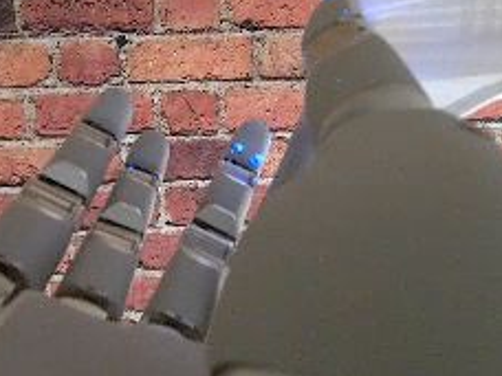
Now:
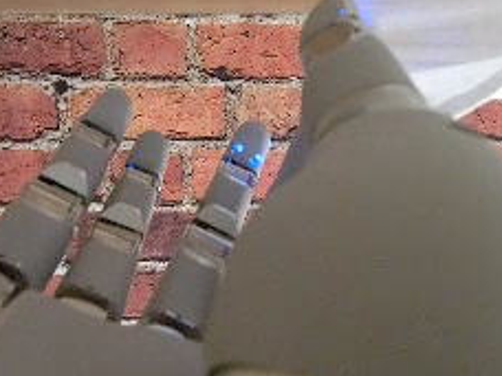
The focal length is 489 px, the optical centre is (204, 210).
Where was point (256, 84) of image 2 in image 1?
[277, 33]
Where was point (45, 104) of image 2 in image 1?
[109, 55]
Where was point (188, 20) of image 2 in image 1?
out of view
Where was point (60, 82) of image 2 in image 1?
[120, 37]
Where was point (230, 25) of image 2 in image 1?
out of view
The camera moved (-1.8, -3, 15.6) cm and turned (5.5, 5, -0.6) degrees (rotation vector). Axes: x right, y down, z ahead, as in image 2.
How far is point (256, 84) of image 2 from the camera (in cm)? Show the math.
In image 1: (277, 33)
Lens distortion: small, but non-square pixels can throw off triangulation
Depth ≈ 59.1 cm
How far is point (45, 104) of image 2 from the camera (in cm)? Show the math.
In image 1: (109, 55)
Lens distortion: small, but non-square pixels can throw off triangulation
Depth ≈ 56.5 cm
